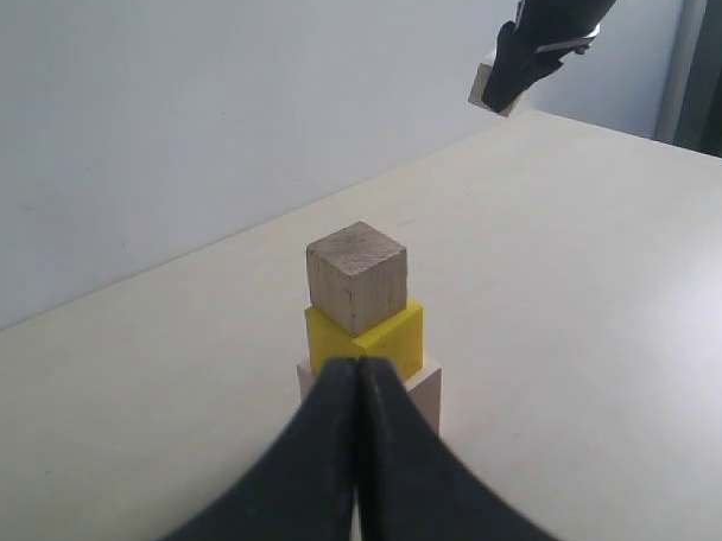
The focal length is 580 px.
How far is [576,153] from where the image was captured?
36.96 inches

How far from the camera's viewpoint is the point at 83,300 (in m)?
0.679

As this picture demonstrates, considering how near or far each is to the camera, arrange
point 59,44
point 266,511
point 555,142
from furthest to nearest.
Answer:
1. point 555,142
2. point 59,44
3. point 266,511

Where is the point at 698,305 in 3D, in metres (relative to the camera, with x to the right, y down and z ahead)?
(0.346, 0.035, 0.611)

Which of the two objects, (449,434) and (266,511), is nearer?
(266,511)

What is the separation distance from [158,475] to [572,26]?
0.448m

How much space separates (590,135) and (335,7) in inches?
19.97

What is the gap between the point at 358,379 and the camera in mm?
105

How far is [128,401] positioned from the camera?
54.3 cm

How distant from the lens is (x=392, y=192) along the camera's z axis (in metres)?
0.865

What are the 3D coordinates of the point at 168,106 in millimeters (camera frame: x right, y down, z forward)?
(-217, -185, 652)

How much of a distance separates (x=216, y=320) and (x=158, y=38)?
1.007 feet

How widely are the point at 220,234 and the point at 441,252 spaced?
29.0cm

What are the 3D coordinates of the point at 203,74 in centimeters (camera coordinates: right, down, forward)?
(-18.0, -22.5, 66.2)

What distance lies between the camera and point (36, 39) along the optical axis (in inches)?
21.39

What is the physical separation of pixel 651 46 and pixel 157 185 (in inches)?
44.13

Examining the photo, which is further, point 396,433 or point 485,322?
point 485,322

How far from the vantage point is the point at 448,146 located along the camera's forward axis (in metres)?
0.994

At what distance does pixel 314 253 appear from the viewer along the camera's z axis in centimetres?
38.2

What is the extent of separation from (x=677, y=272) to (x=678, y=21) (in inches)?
36.22

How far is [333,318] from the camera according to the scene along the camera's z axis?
39.9 centimetres

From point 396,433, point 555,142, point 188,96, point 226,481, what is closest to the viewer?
point 396,433

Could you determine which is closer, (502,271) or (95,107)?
(95,107)
